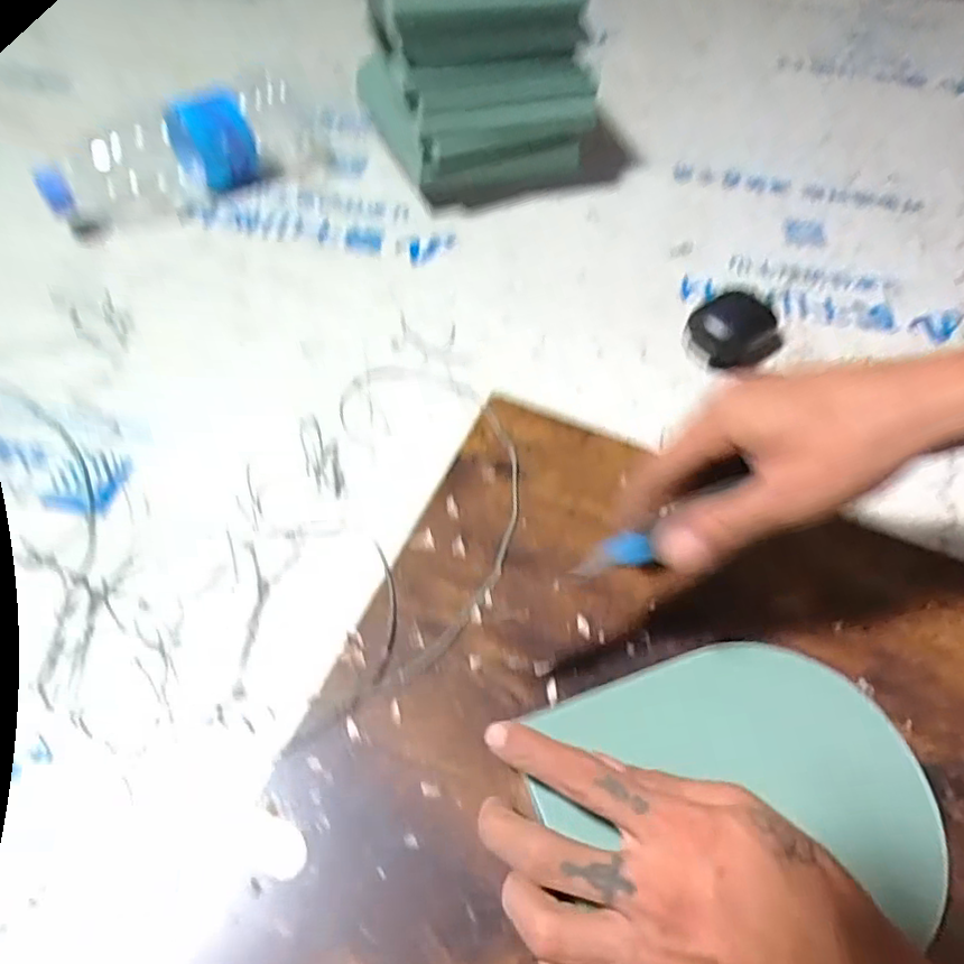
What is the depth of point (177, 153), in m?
0.522
